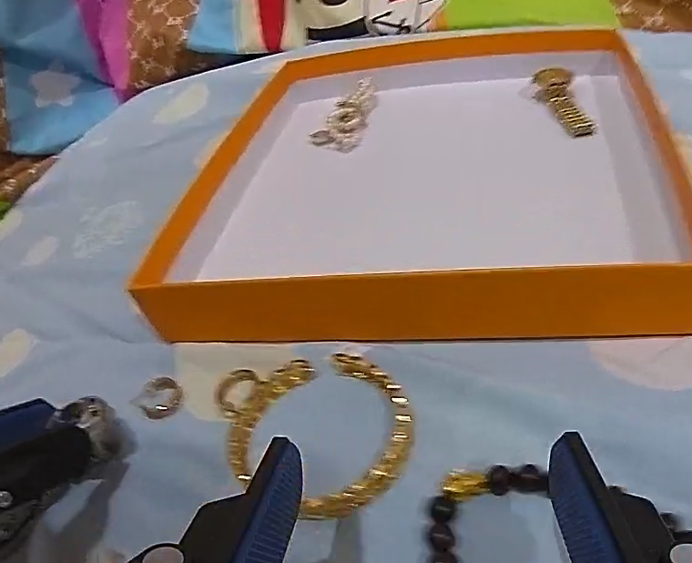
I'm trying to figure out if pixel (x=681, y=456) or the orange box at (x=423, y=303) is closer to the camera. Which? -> pixel (x=681, y=456)
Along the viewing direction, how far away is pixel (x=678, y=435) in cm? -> 13.6
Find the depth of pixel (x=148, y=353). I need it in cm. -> 22.5
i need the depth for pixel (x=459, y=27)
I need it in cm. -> 44.8
